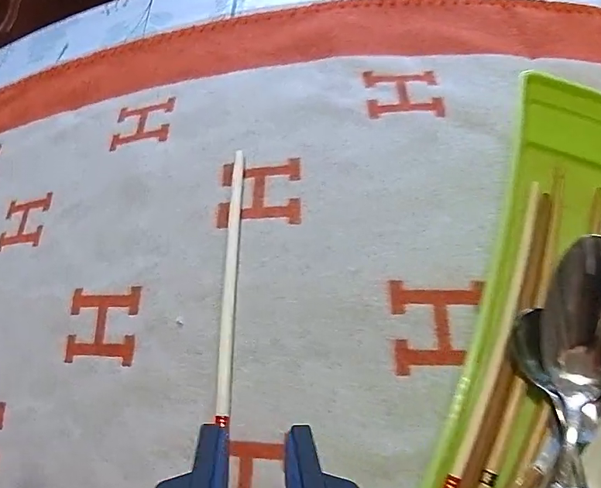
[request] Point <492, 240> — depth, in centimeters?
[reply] Somewhere near 21.7 centimeters.
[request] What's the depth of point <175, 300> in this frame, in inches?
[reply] I'd say 9.2 inches.
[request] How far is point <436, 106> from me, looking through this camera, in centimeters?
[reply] 26.6 centimeters or so.
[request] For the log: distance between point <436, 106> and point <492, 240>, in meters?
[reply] Roughly 0.093 meters in a straight line.
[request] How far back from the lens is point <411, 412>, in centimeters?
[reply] It's about 18.6 centimeters away.
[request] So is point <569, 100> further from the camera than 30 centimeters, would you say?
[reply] No.
